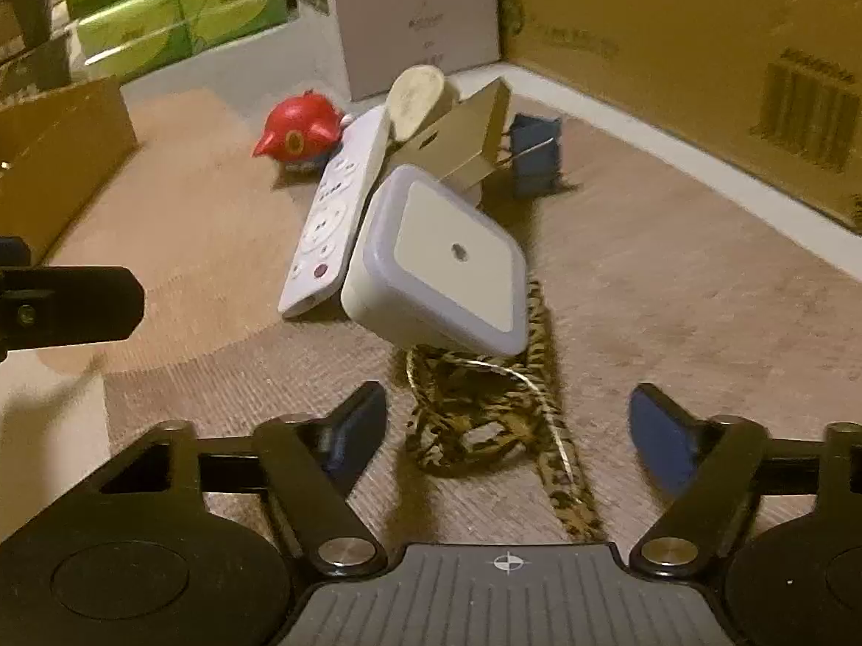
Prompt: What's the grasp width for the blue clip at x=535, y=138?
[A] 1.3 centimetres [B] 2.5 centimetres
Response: B

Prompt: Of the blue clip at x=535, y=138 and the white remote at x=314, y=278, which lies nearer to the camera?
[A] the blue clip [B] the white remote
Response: B

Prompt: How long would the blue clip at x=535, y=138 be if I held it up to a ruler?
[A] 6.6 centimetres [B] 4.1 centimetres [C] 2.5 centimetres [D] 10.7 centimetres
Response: B

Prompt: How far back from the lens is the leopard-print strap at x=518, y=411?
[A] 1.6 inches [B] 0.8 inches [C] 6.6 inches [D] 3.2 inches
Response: C

